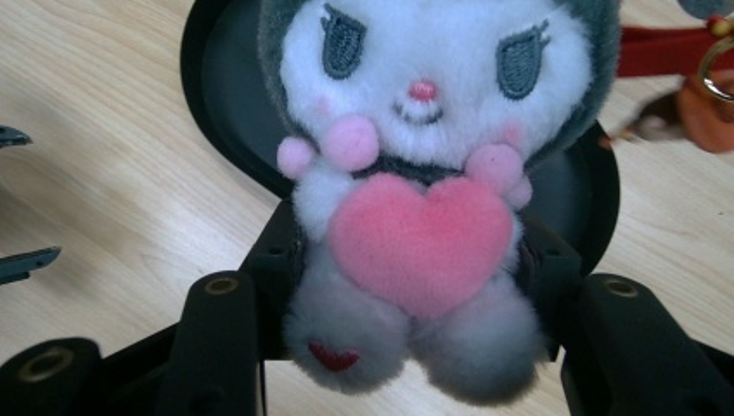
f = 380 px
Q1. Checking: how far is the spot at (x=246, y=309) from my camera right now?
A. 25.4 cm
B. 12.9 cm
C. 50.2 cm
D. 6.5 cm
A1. D

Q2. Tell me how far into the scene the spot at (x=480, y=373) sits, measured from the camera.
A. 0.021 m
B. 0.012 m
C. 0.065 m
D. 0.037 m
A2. C

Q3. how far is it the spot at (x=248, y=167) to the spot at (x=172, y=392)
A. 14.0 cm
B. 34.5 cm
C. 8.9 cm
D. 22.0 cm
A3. D

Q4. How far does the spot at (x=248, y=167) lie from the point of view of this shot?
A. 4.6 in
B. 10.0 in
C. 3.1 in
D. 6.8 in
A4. B

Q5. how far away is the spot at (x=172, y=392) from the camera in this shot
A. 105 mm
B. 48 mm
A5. B

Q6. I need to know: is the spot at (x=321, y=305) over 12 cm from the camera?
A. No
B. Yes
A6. A

